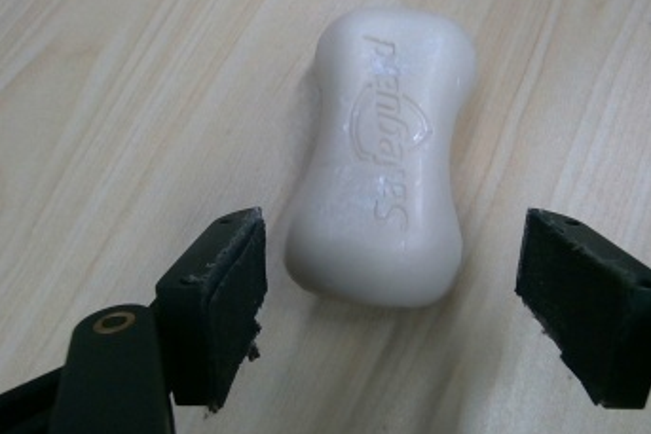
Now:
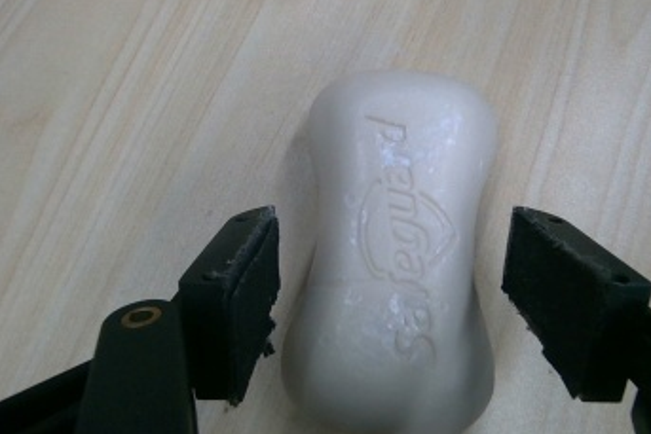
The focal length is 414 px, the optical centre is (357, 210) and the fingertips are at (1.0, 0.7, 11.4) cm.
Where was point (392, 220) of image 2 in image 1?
[379, 115]
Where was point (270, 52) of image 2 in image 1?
[290, 3]
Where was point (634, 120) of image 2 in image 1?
[606, 71]
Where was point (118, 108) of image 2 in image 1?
[158, 45]
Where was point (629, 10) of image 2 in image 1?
out of view
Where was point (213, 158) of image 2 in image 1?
[235, 88]
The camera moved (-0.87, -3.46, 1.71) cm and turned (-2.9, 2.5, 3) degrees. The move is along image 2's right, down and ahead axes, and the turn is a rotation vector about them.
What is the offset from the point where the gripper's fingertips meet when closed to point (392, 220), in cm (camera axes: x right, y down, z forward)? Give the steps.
In image 1: (379, 115)
Lens distortion: small
With the camera's turn undone = (379, 115) rotated by (2.9, -2.5, -3) degrees = (355, 92)
Disparity in y = 92 - 220 = -128 px
Pixels from centre = 92 - 210 = -118 px
Depth = (focal length × move down - pixels from centre × move ahead) / disparity = (414 × (-3.46) - (-118) × 1.71) / (-128) = (-1432.44 - (-201.78)) / (-128) = -1230.66 / (-128) = 9.6 cm
Right of the camera = (x - centre x) × depth / focal length = (392 - 357) × 9.6 / 414 = 0.8 cm
Down from the camera = (y - centre y) × depth / focal length = (220 - 210) × 9.6 / 414 = 0.2 cm
Offset = (right, down, depth) - fingertips = (0.8, 0.2, 9.6) - (1.0, 0.7, 11.4) = (-0.2, -0.5, -1.8) cm
Would closing now pinch that exact spot? maybe
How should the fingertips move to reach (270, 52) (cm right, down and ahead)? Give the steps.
In image 1: (290, 3)
Lens distortion: small
With the camera's turn undone = (290, 3) rotated by (2.9, -2.5, -3) degrees = (257, -21)
Disparity in y = -21 - 52 = -73 px
Pixels from centre = -21 - 210 = -231 px
Depth = (focal length × move down - pixels from centre × move ahead) / disparity = (414 × (-3.46) - (-231) × 1.71) / (-73) = (-1432.44 - (-395.01)) / (-73) = -1037.43 / (-73) = 14.2 cm
Right of the camera = (x - centre x) × depth / focal length = (270 - 357) × 14.2 / 414 = -3.0 cm
Down from the camera = (y - centre y) × depth / focal length = (52 - 210) × 14.2 / 414 = -5.4 cm
Offset = (right, down, depth) - fingertips = (-3.0, -5.4, 14.2) - (1.0, 0.7, 11.4) = (-4.0, -6.1, 2.8) cm
Would closing now pinch that exact spot? no
